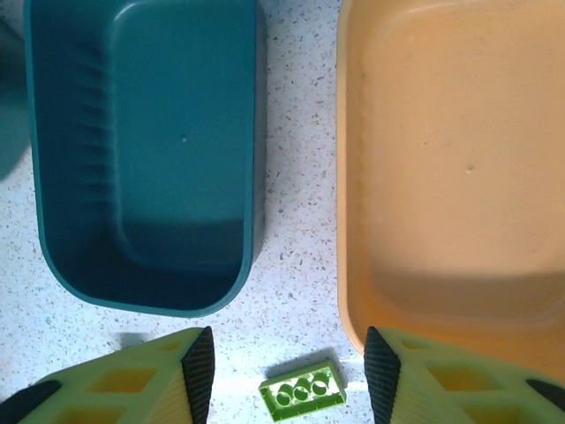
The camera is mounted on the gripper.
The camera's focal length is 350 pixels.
Q1. What would it take, sideways and vertically, for the arm to point at the teal tray at (147,88)?
A: right 4.5 inches and down 1.6 inches
B: right 4.5 inches and up 1.6 inches
C: left 4.5 inches and up 1.6 inches
D: left 4.5 inches and down 1.6 inches
A1. C

Q2. Does the end effector need a leftward or rightward shift to align with the green lego at (311,389)?
A: left
B: right
A2. B

Q3. Along the direction of approach, how far does the green lego at (311,389) lie ahead of the tips?
A: 4.6 inches
B: 7.3 inches
A3. A

